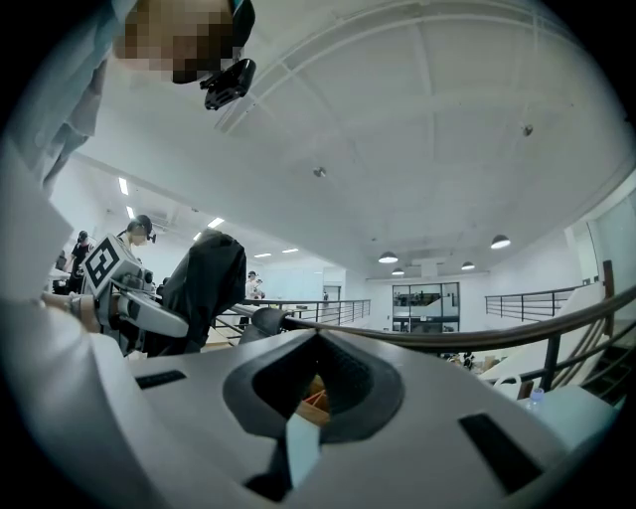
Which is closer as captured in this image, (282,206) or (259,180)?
(259,180)

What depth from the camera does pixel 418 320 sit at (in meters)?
6.114

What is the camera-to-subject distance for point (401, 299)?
664.6 centimetres

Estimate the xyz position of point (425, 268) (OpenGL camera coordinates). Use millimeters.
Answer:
(4541, -633, -5666)

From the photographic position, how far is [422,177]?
2.653 m

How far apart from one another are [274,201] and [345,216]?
2305 millimetres

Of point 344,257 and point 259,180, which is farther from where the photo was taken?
point 344,257

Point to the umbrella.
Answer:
(206, 288)

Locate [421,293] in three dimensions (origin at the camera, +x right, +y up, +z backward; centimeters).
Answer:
(490.8, -192.6, -632.3)

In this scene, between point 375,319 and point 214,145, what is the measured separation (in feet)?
26.500

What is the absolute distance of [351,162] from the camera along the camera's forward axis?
8.600ft

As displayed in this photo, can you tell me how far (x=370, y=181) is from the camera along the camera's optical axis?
3.024 metres

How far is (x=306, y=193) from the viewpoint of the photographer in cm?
331.1

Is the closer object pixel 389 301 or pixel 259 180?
pixel 259 180

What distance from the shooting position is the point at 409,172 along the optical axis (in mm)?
2618

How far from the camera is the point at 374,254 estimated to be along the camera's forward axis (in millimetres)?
6471

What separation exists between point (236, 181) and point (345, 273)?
185.80 inches

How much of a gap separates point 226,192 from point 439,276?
819.8cm
